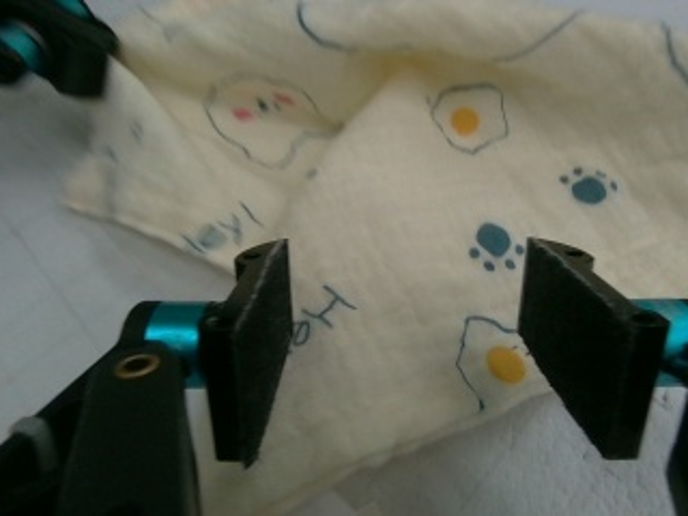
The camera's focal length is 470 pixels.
- Is the point at x=282, y=168 more remote from the camera than the point at x=607, y=31? (yes/no)
- yes
- Where in the image can you see the cloth?
- x=420, y=183
- In the actual world, the point at x=667, y=280 is how far from the point at x=517, y=237? No need to be exact.
- about 42 millimeters
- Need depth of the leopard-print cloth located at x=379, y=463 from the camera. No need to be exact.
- no leopard-print cloth visible
